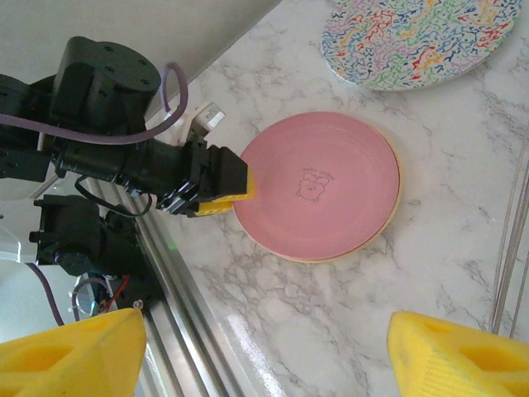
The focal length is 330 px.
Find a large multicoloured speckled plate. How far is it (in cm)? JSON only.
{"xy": [388, 45], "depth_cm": 46.1}
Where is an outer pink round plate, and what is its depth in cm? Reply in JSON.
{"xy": [324, 169], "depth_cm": 41.4}
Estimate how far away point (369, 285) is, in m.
0.352
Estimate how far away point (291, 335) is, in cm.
36.4
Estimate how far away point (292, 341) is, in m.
0.361
